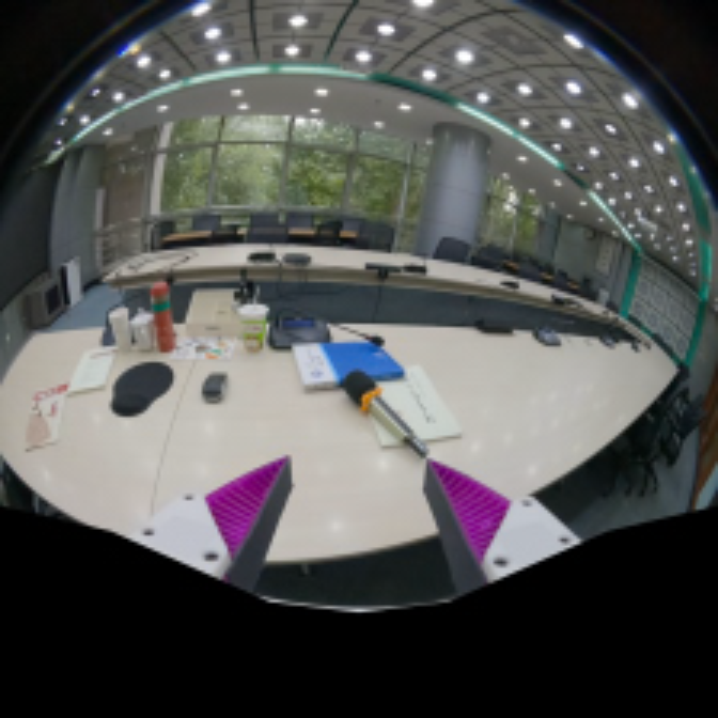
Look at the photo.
Find a long pale conference table and give the pixel.
(530, 402)
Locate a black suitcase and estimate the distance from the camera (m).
not in view
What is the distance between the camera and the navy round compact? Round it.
not in view
Locate a mouse and estimate the distance from the camera (m).
(216, 386), 0.6m
